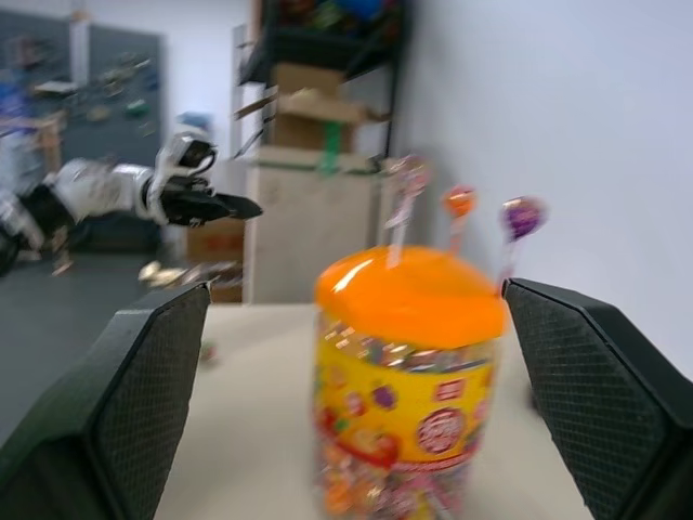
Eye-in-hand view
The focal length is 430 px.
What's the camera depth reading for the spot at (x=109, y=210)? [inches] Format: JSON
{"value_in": 19.7}

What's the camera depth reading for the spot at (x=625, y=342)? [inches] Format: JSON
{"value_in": 2.6}

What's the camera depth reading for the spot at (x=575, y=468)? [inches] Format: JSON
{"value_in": 2.9}

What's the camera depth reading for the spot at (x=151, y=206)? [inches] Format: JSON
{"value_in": 19.6}

